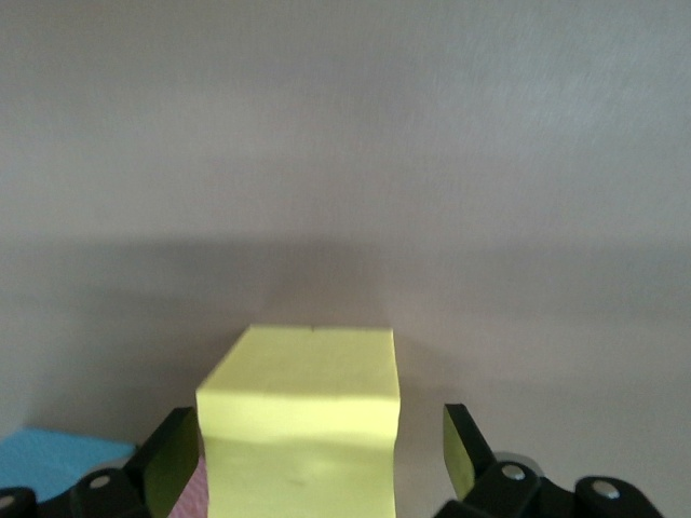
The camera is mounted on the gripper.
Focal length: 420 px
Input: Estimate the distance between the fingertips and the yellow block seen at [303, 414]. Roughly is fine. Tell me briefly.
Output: Estimated at 5 centimetres.
